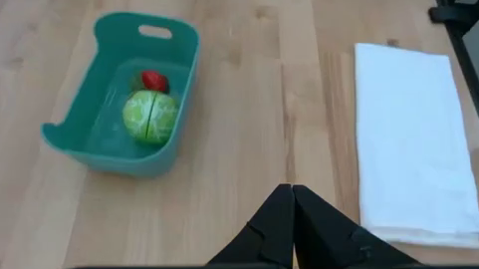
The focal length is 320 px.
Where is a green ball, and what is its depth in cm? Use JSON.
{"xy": [150, 109], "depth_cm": 28.2}
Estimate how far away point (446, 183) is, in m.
0.314
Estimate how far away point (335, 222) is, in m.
0.076
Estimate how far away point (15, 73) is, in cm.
33.6
